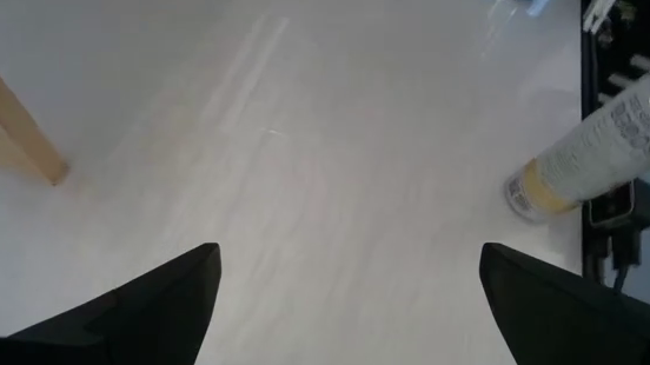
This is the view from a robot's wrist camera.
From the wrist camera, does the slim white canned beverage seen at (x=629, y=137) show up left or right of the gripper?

Right, I think.

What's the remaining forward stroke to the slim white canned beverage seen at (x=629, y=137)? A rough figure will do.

16 centimeters forward.

